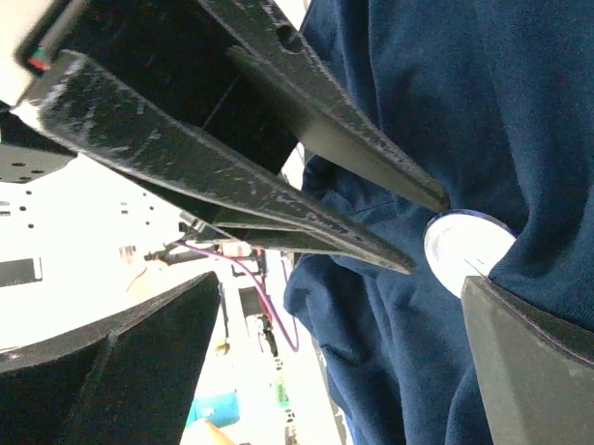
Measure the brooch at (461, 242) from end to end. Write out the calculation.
Actual span ≈ 2.5 cm
Edges: (436, 217), (489, 270)
Span in pixels = √((489 − 436)² + (270 − 217)²) = 75 px
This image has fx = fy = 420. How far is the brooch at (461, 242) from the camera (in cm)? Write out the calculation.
Distance = focal length × actual span ÷ span in pixels = 420 × 2.5 ÷ 75 = 14.0 cm
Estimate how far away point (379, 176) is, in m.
0.160
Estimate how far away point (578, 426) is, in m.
0.072
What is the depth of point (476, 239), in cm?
13.7
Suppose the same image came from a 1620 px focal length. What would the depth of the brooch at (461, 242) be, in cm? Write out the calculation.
Distance = focal length × actual span ÷ span in pixels = 1620 × 2.5 ÷ 75 = 54.0 cm
